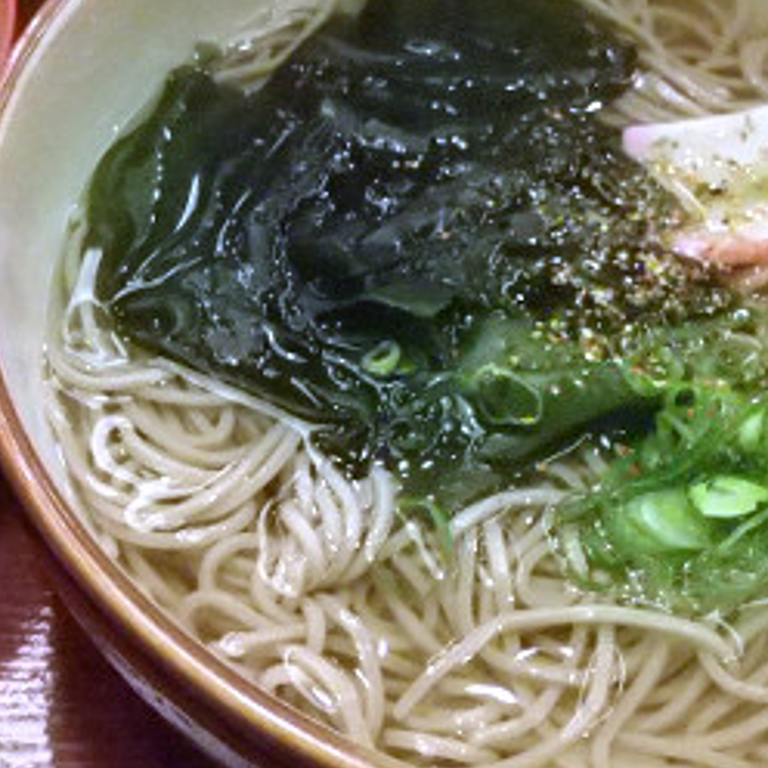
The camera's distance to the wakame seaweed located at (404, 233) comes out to 30.8 cm.
